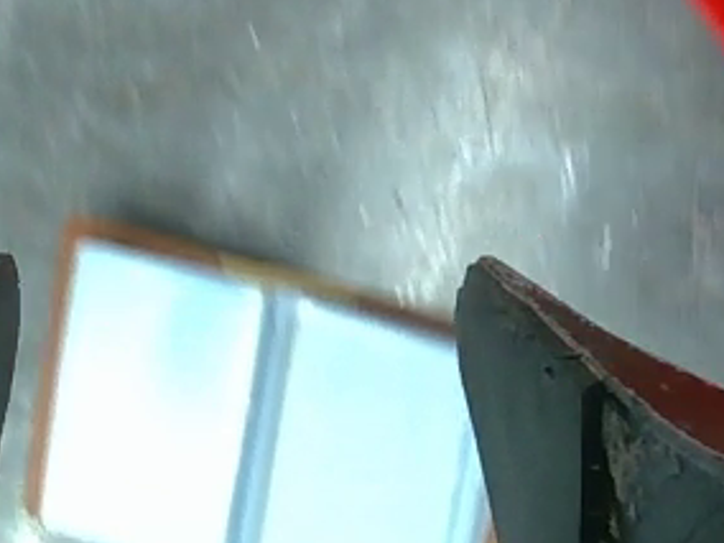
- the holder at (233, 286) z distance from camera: 29.2 cm.
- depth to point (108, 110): 31.7 cm.
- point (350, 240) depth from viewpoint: 28.5 cm.
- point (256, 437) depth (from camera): 29.6 cm.
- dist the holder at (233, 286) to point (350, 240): 3.7 cm.
